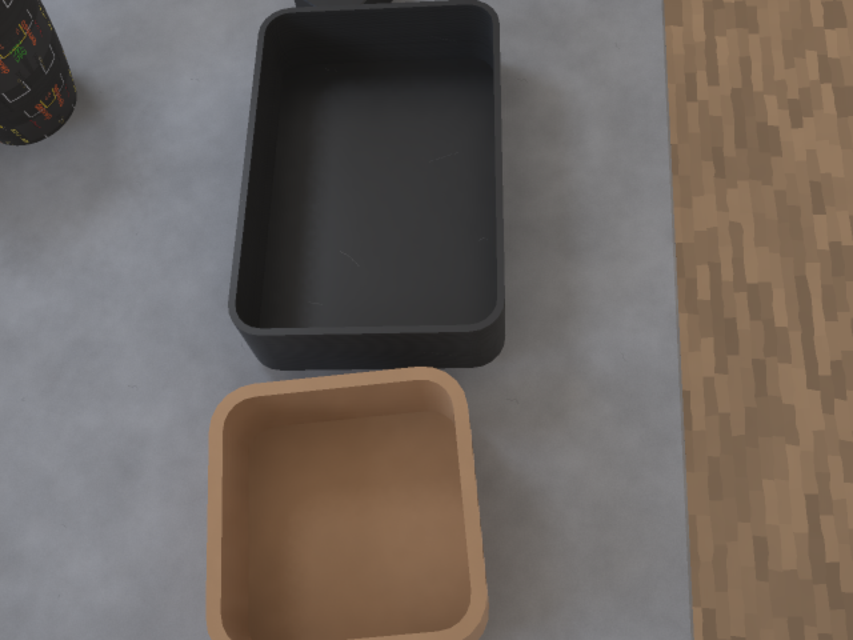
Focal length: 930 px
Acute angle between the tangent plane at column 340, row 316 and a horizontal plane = 0°
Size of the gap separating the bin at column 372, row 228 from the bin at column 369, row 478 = 2.0 centimeters
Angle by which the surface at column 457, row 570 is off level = 0°
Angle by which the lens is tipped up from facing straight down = 24°
